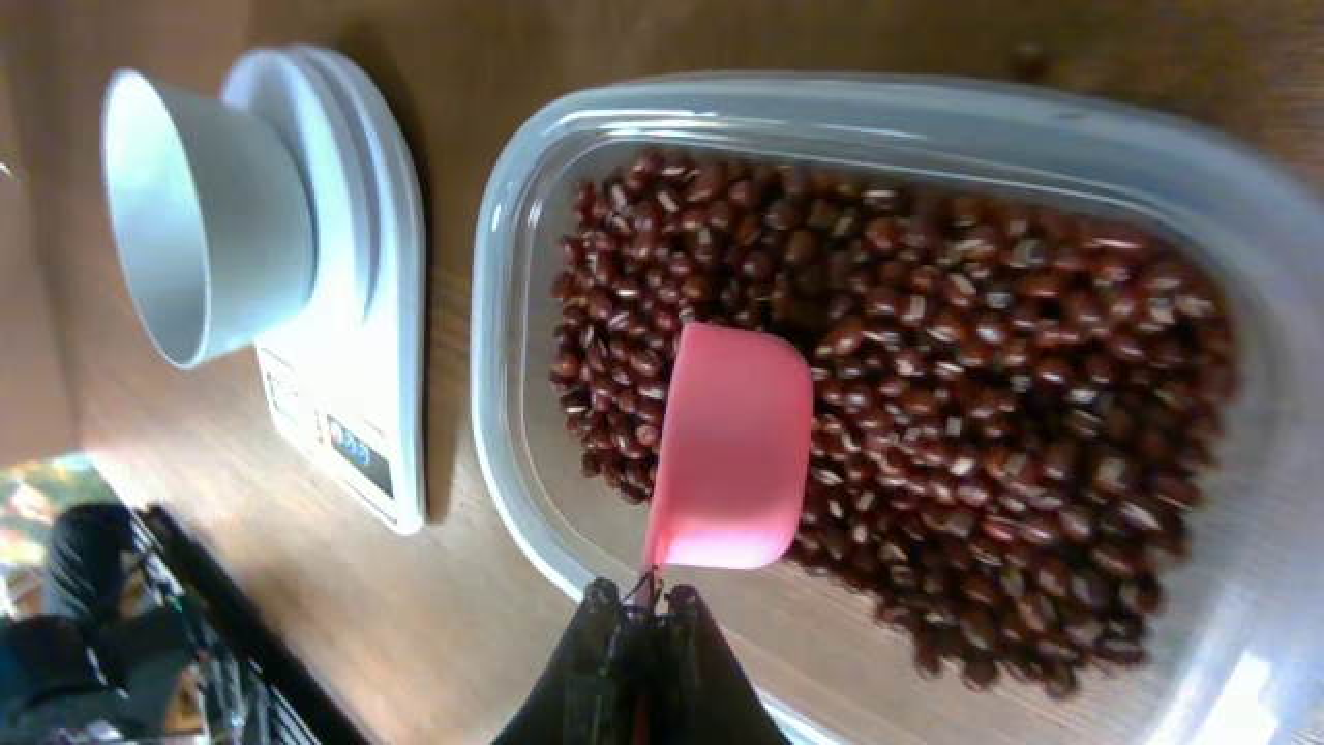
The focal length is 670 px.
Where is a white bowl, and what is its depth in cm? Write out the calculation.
Pixel: (203, 187)
Edges: (181, 90), (240, 346)
Size in pixels = √((240 − 181)² + (346 − 90)²) = 263 px
Physical size ≈ 10.2 cm
Depth = focal length × physical size ÷ size in pixels = 670 × 10.2 ÷ 263 = 26.0 cm
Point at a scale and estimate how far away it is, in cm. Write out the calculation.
Pixel: (342, 354)
Edges: (308, 47), (369, 507)
Size in pixels = √((369 − 308)² + (507 − 47)²) = 464 px
Physical size ≈ 22.4 cm
Depth = focal length × physical size ÷ size in pixels = 670 × 22.4 ÷ 464 = 32.3 cm
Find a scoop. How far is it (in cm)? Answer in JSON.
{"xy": [733, 462], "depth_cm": 11.4}
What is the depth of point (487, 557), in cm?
32.2
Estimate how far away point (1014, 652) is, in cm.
12.7
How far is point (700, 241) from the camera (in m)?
0.149
